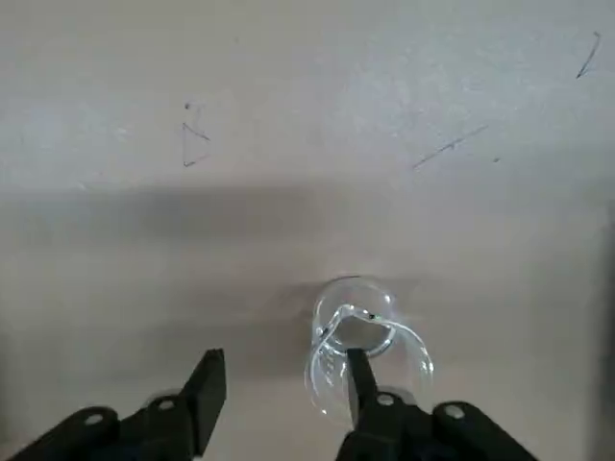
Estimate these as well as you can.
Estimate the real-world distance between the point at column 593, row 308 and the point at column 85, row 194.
27.8 cm

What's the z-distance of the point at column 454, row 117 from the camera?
18.2 cm

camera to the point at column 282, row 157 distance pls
18.9 cm

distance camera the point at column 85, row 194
19.6 cm

